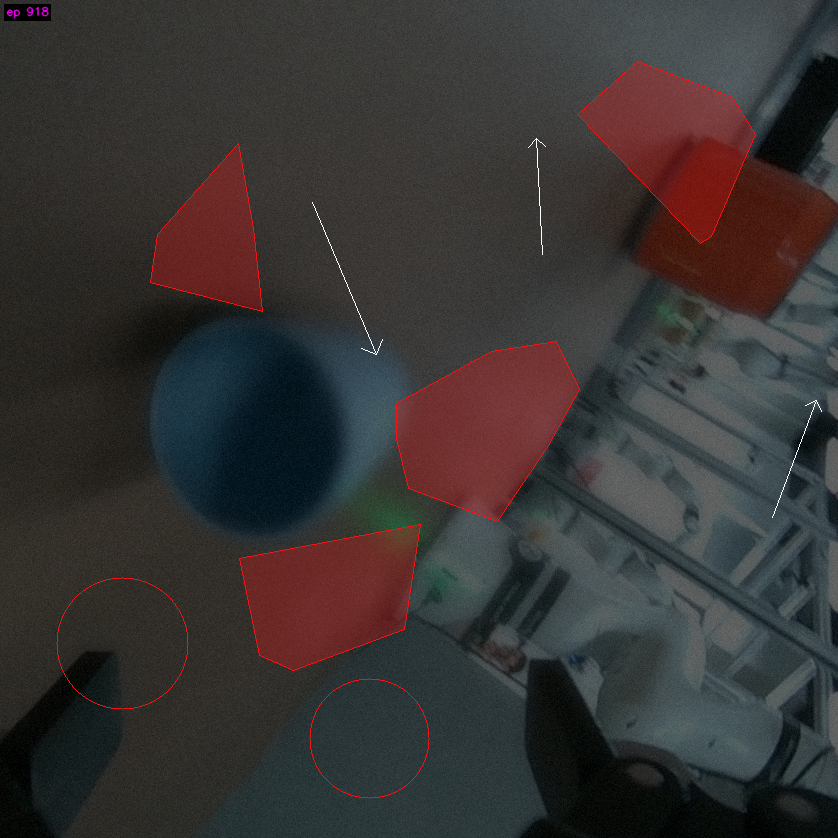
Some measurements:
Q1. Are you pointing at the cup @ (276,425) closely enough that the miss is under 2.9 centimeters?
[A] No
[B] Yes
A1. A

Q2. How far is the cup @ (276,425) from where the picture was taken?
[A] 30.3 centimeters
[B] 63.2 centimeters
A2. A

